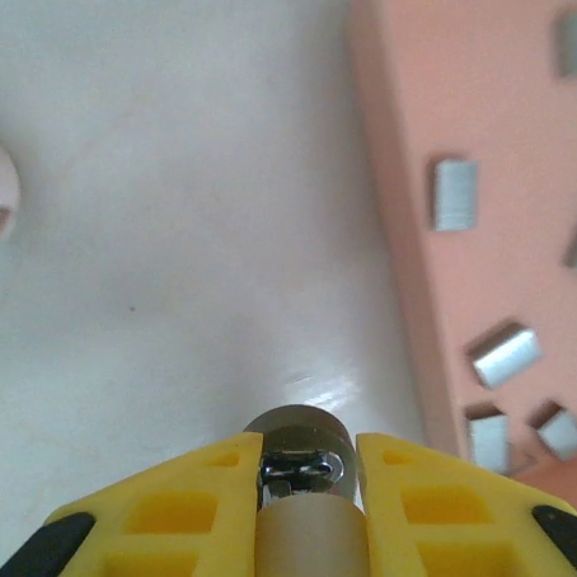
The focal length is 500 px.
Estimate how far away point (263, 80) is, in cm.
13.7
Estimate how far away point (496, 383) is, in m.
0.159
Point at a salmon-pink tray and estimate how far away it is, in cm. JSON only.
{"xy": [507, 108], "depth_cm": 15.0}
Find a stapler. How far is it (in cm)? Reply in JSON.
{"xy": [301, 436], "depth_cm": 9.8}
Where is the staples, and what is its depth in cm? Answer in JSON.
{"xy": [455, 196], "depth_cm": 14.7}
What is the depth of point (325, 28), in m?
0.138
